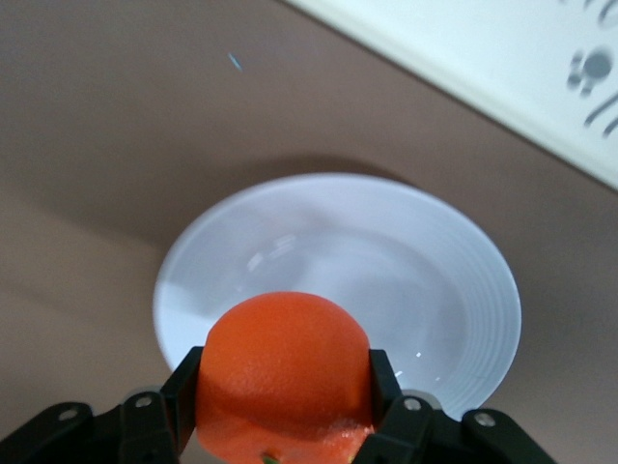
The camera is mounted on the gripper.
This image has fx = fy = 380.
Give me the depth of the plate at x=483, y=309.
[1] 363 millimetres
[2] 87 millimetres
[3] 226 millimetres
[4] 140 millimetres
=> 3
Find the distance between the orange at x=285, y=372 and the spot at pixel x=89, y=117.
[1] 46 millimetres
[2] 92 millimetres
[3] 181 millimetres
=> 3
Can you tell how far the spot at pixel x=89, y=117 is from the camera?
[1] 96 millimetres
[2] 206 millimetres
=> 2
Which one is deeper in the image, the spot at pixel x=392, y=234 or the orange at x=285, y=372?
[1] the orange at x=285, y=372
[2] the spot at pixel x=392, y=234
=> 2
What's the camera depth reading for the spot at pixel x=275, y=375?
[1] 257 millimetres
[2] 118 millimetres
[3] 558 millimetres
[4] 1211 millimetres
=> 2
Let me know the depth of the spot at pixel x=484, y=242.
[1] 447 millimetres
[2] 205 millimetres
=> 2
